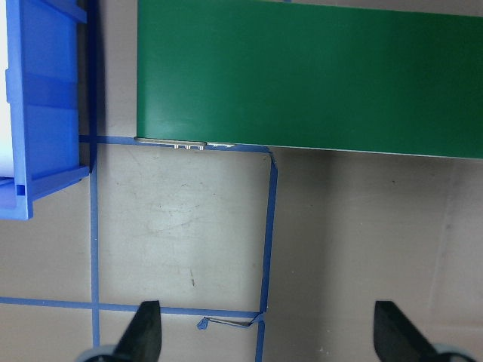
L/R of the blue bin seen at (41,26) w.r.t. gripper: Left
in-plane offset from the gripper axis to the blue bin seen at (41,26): Left: 217 millimetres and up: 192 millimetres
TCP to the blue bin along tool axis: 211 millimetres
